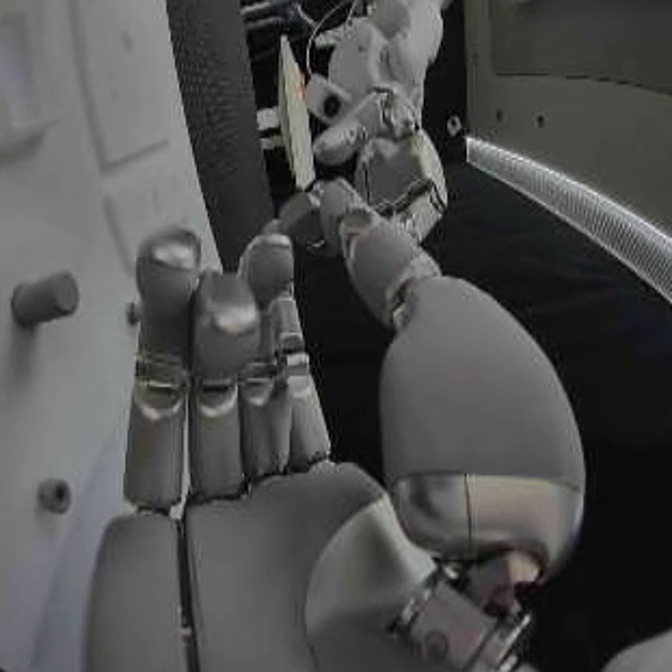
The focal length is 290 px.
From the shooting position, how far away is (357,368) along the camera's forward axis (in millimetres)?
980

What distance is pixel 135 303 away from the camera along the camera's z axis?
19.5 cm

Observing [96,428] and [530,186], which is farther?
[530,186]

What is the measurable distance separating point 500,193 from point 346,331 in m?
1.73

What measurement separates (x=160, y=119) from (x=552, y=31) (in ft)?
7.11

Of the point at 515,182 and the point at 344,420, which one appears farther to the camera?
the point at 515,182

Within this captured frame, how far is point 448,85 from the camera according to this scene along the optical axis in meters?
2.35

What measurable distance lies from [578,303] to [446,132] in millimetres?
2314

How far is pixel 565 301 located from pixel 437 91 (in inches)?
90.75

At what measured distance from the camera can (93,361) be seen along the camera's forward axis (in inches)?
5.55

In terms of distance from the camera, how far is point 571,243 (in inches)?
51.40

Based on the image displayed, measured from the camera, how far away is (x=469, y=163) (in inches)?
103.24

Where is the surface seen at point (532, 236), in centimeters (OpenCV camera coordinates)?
(115.4, -44.1, 142.9)

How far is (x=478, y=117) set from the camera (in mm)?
2264

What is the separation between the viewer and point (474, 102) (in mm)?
2264

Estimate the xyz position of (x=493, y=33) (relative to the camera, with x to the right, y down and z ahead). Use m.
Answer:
(1.311, -1.939, 1.632)

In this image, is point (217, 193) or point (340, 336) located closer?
point (217, 193)

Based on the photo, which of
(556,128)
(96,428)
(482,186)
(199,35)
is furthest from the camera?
(482,186)

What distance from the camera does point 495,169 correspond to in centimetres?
216.1

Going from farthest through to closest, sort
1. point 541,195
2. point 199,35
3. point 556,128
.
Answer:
point 541,195 > point 556,128 > point 199,35

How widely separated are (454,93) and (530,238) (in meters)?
1.81

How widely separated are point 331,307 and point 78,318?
109.0cm

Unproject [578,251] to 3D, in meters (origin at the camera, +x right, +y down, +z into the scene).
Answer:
(1.330, -0.336, 1.238)
